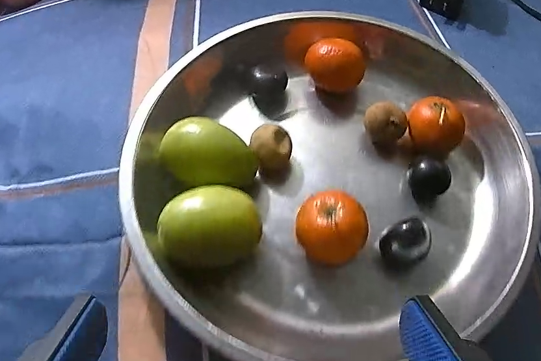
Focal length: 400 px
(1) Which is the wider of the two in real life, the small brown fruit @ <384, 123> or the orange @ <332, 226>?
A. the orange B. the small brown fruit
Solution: A.
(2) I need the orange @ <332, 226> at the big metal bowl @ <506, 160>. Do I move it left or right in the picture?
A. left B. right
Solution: B.
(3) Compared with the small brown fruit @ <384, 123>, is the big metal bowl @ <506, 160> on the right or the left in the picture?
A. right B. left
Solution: A.
